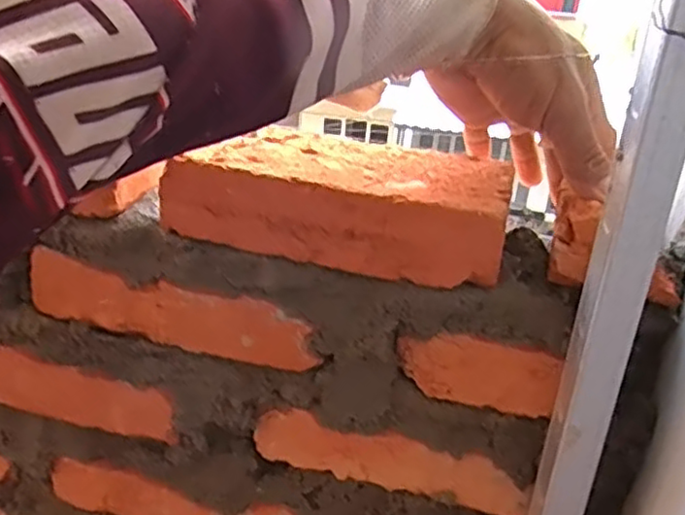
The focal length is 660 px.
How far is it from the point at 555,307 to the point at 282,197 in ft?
0.500

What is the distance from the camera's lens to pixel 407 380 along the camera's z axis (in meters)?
0.381

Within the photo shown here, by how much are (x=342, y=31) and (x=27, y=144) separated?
0.405ft

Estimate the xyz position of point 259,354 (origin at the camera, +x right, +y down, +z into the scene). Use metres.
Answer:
(-0.049, 0.057, 0.389)

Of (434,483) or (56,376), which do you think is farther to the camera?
(56,376)

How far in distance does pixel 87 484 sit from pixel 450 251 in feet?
1.037

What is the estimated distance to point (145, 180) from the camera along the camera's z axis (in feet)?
1.366

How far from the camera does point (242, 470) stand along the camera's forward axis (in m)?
0.429

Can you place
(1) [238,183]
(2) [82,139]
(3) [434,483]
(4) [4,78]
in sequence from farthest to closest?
1. (3) [434,483]
2. (1) [238,183]
3. (2) [82,139]
4. (4) [4,78]

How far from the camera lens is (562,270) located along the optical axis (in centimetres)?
32.4

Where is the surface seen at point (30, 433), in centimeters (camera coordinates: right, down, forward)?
(-21.9, 12.4, 46.2)

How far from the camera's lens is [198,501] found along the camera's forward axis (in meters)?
0.447

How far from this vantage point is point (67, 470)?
0.467 metres

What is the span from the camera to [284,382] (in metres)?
0.397

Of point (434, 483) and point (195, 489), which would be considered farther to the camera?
point (195, 489)

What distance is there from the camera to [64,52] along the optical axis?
18.3cm

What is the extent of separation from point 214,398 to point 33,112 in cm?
25.8

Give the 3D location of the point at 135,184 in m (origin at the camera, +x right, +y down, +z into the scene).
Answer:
(-0.129, -0.046, 0.408)

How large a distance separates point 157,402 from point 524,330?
229 mm

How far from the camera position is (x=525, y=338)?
0.342 m

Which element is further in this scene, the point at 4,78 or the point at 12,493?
the point at 12,493

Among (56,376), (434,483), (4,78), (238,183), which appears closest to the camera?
(4,78)

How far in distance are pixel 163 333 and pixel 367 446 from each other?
5.60 inches
